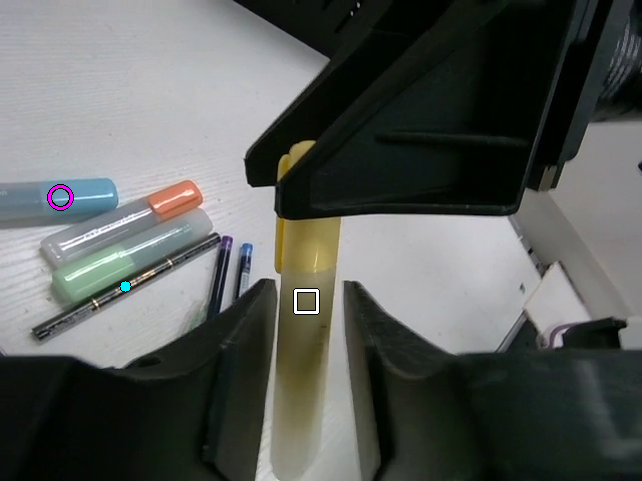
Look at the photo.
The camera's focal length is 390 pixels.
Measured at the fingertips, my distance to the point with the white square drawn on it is 19 mm.
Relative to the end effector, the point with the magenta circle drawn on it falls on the left.
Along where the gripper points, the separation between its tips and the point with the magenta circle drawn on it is 104 mm.
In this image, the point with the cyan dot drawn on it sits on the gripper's left.
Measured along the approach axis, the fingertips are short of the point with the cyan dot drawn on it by 66 mm.
